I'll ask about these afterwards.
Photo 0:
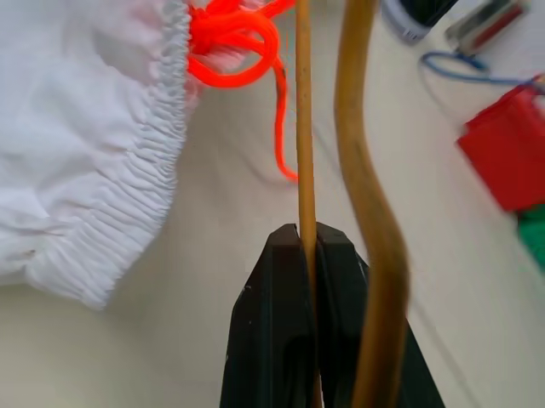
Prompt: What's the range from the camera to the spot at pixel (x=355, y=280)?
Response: Approximately 0.067 m.

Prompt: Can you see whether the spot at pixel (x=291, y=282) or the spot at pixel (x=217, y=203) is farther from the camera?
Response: The spot at pixel (x=217, y=203).

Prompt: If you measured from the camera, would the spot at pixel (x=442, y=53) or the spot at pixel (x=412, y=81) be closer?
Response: The spot at pixel (x=412, y=81).

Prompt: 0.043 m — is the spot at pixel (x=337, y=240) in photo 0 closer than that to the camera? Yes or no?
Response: No.

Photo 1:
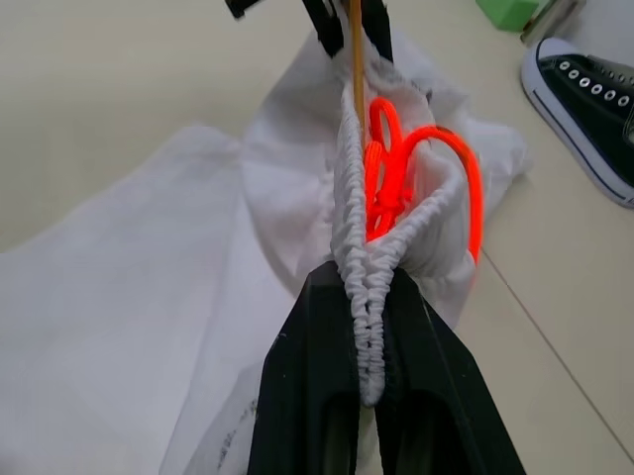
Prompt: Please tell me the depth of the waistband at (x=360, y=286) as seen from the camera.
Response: Approximately 0.068 m.

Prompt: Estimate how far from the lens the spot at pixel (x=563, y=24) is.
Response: Approximately 0.573 m.

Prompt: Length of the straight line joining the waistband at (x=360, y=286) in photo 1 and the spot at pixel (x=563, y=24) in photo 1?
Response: Approximately 0.704 m.

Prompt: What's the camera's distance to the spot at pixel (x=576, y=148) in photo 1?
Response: Approximately 0.457 m.

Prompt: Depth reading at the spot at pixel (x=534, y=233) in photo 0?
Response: Approximately 0.379 m.

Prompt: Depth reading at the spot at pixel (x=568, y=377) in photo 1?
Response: Approximately 0.292 m.

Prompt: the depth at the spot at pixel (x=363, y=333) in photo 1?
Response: Approximately 0.064 m.

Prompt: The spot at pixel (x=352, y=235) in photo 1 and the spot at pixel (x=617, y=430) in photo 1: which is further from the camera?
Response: The spot at pixel (x=617, y=430) in photo 1.

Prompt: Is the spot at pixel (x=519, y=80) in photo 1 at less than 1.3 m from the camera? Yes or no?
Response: Yes.

